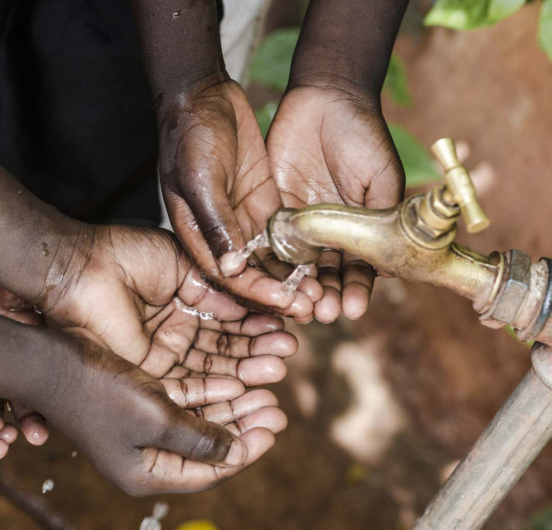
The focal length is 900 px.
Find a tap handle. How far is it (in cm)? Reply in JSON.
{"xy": [459, 185], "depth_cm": 42.3}
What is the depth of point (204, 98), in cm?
56.9
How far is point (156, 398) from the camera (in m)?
0.475
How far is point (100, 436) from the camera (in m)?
0.481
